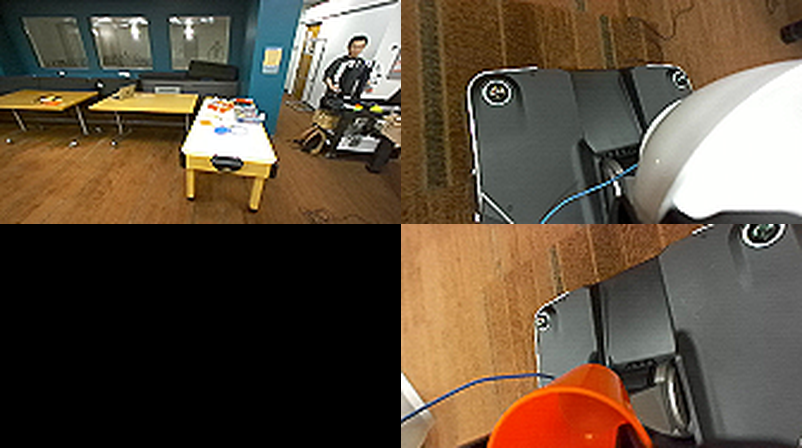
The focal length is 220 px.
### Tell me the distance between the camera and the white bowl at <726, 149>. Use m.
0.150

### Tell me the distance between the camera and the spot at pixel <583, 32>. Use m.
0.909

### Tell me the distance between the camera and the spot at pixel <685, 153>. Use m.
0.118

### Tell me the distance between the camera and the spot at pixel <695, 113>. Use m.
0.138

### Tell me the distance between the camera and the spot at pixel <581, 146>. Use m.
0.489

